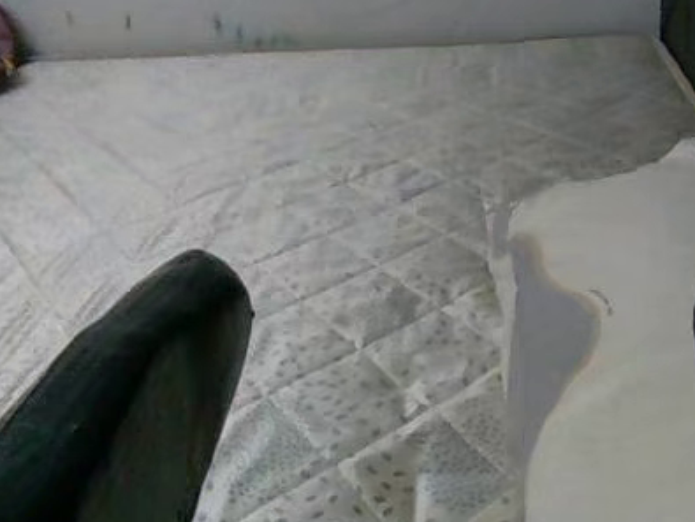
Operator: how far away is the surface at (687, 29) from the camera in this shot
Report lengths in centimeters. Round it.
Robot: about 106 cm
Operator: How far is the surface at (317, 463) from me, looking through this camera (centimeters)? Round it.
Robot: about 56 cm
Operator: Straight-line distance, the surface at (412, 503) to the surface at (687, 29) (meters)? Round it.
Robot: about 0.89 m
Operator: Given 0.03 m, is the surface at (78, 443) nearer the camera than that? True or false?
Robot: false
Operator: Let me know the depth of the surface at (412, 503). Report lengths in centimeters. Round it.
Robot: about 52 cm
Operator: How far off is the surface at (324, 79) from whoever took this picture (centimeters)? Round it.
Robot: about 125 cm
